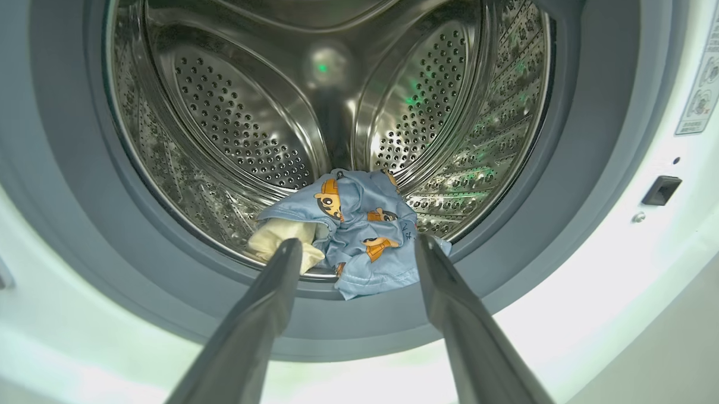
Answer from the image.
How far away does the gasket at <373, 327> sit from the point where this was shot? A rough figure will do. -> The camera is 23 centimetres from the gasket at <373, 327>.
How far apart, point to point, are the gasket at <373, 327> and point <505, 291>? A rough figure will do. -> ~10 centimetres
Which is at less depth: point <589, 119> or point <292, 388>? -> Point <589, 119> is in front.
point <502, 303> further than 9 centimetres from cam -> Yes.
Point <502, 303> to point <594, 146>, how far? A rough figure will do. -> Roughly 12 centimetres in a straight line.
I need to know which of point <486, 10> and point <169, 242> is farther from the camera. -> Point <486, 10> is further.
Depth to point <505, 291>, please. A rough figure will do. -> Its depth is about 21 centimetres.
Point <594, 146> is how far from the camera? A rough figure will do. -> About 16 centimetres from the camera.
